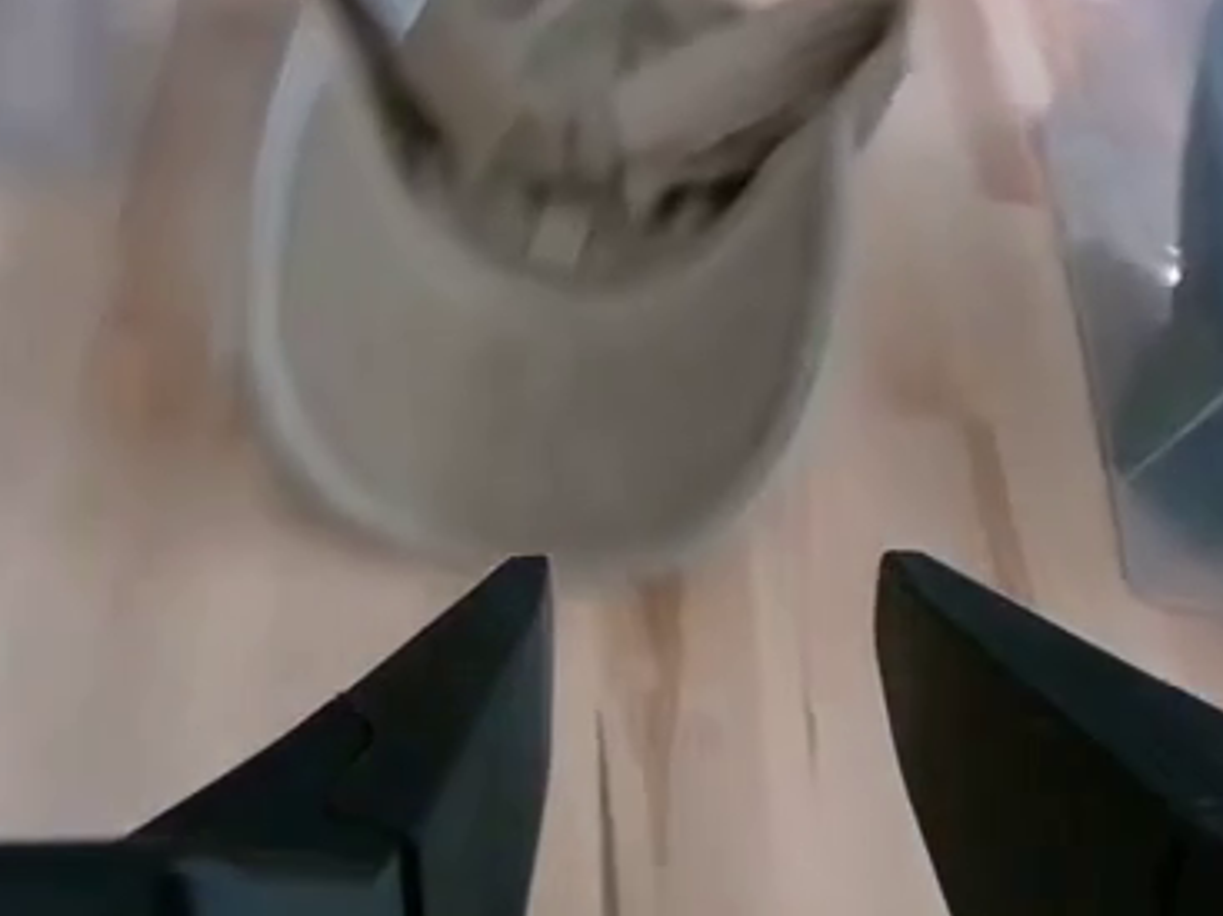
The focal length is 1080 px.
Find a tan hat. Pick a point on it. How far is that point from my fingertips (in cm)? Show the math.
Where the fingertips would meet: at (739, 618), depth ≈ 10.9 cm
Tan hat: at (561, 134), depth ≈ 31.8 cm
Ahead = object depth - fingertip depth = 31.8 - 10.9 = 20.9 cm
Right of the fingertips ≈ -3.2 cm
Down from the fingertips ≈ -10.7 cm
Distance = √(ahead² + right² + down²) = √(20.9² + (-3.2)² + (-10.7)²) = 23.7 cm
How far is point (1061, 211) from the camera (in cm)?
40.8
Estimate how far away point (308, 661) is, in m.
0.254
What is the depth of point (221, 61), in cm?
33.5
